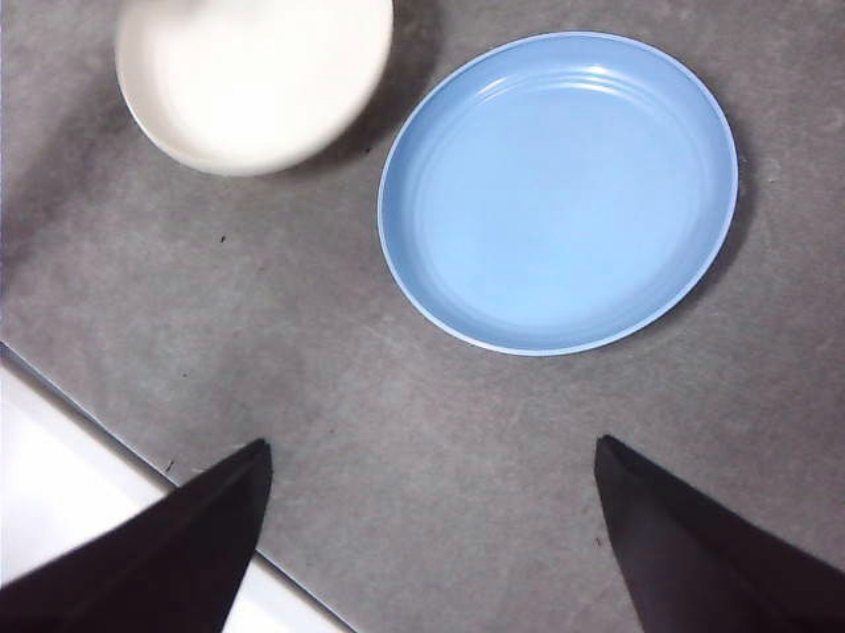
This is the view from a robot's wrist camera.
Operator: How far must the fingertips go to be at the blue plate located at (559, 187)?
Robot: 26.3 cm
